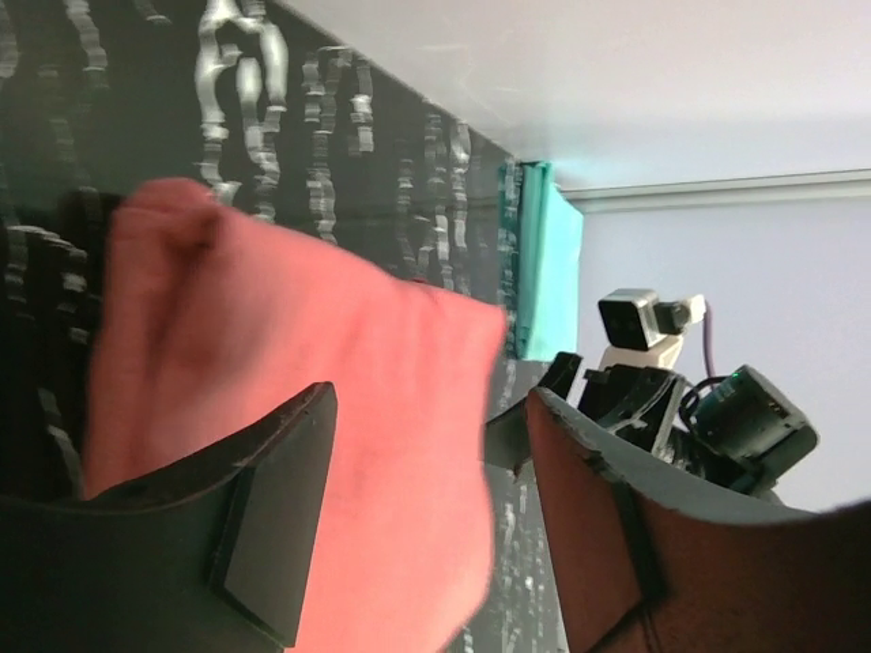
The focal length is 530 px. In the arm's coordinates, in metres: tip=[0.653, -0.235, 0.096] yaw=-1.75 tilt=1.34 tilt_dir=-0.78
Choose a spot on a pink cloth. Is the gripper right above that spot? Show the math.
Pink cloth: pixel (232, 312)
Going straight down, the gripper lands at: (220, 391)
Offset right in the image ~ -0.038 m (measured in the arm's xy plane; from this camera angle, the point appears right of the landing spot)
Offset up in the image ~ 0.023 m
Image right, in the arm's axes = (cos(yaw), sin(yaw)) = (cos(-1.75), sin(-1.75)) = (-0.178, -0.984)
Image up, in the arm's axes = (-sin(yaw), cos(yaw)) = (0.984, -0.178)
Move = offset right * image right + offset up * image up = -0.038 * (-0.178, -0.984) + 0.023 * (0.984, -0.178) = (0.029, 0.033) m
Target = tip + move = (0.653, -0.235) + (0.029, 0.033) = (0.682, -0.202) m
Distance to move = sqrt(0.029**2 + 0.033**2) = 0.044 m
Lined up (within 0.02 m)? 0.044 >= 0.02, so no
